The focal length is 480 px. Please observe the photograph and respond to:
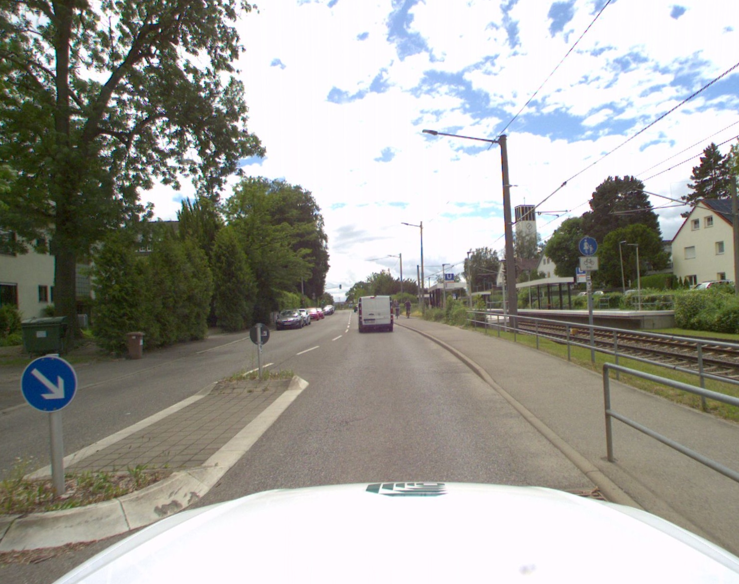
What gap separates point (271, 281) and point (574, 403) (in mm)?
37028

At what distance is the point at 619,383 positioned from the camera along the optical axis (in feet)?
25.9

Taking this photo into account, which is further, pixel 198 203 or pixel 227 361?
pixel 198 203

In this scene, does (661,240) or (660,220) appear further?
(660,220)

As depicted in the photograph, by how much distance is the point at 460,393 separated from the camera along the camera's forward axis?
7839 millimetres

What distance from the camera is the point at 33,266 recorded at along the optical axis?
28.0 metres

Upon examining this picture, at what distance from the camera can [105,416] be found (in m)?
7.71

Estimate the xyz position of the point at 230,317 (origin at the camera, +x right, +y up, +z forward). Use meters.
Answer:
(-9.22, -1.72, 33.05)

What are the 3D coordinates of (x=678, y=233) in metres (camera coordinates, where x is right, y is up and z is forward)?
(32.98, 6.11, 49.39)

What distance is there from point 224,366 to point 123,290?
7.39 m

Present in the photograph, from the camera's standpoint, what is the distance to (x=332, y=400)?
296 inches

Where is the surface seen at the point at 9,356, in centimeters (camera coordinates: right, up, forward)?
(-1372, -245, 1935)

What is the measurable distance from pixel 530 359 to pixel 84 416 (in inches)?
346

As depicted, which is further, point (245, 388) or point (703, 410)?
point (245, 388)

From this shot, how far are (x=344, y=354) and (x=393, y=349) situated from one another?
5.57 ft

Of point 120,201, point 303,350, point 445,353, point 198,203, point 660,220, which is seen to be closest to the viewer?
point 445,353

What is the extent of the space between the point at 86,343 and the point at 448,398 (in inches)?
741

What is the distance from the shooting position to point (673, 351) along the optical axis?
15.8 m

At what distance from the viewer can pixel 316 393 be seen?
813 cm

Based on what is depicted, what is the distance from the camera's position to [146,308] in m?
19.5

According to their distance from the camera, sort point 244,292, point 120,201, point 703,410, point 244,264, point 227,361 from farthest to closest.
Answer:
point 244,264 > point 244,292 > point 120,201 > point 227,361 > point 703,410

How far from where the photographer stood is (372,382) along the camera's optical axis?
29.6ft

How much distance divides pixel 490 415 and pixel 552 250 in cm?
7093
